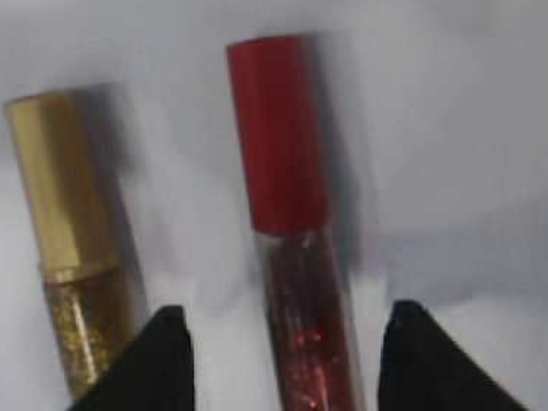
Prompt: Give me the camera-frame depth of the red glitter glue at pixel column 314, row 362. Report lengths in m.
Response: 0.126

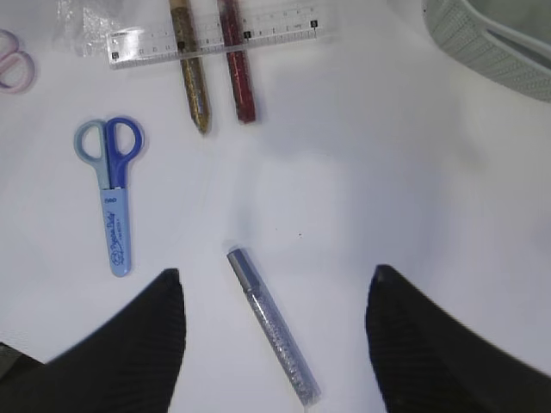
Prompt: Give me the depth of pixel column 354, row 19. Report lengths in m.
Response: 0.323

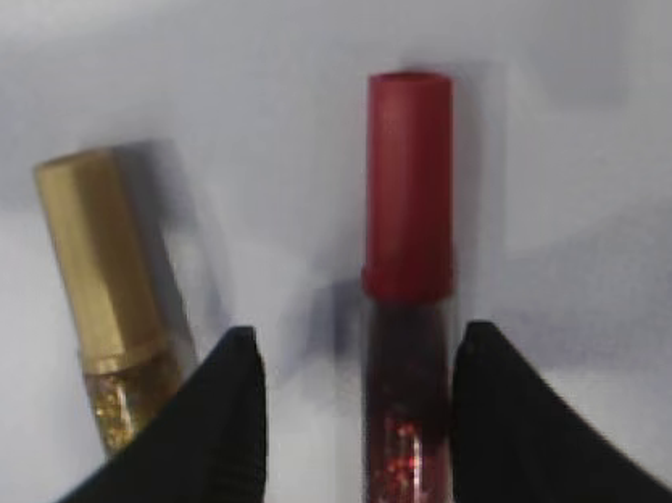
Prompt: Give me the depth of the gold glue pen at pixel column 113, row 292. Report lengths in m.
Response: 0.120

